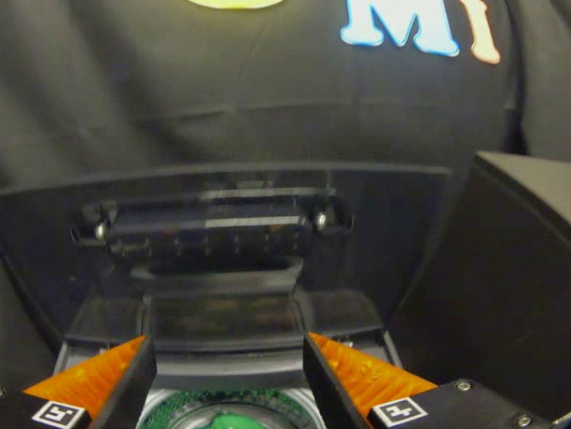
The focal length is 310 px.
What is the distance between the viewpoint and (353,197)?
22.0 cm

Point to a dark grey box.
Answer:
(548,278)

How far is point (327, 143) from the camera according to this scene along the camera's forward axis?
72.9 cm

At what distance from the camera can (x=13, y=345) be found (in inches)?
16.38

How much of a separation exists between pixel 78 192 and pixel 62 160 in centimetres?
45.5

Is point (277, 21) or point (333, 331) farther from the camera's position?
point (277, 21)

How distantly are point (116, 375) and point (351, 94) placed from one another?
76.5 centimetres

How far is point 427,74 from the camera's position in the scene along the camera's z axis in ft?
2.307

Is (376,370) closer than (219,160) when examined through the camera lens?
Yes

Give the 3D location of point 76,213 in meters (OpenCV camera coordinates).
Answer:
(-0.146, -0.001, 0.181)

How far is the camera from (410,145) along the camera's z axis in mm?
797

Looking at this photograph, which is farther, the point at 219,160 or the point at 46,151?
the point at 219,160

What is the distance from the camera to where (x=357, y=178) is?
0.211 m

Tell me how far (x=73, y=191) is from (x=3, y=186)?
1.638ft

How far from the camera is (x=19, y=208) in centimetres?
16.4

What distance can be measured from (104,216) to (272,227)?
12.0 cm

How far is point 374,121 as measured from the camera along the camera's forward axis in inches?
29.12

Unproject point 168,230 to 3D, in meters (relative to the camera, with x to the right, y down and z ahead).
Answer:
(-0.080, 0.013, 0.199)
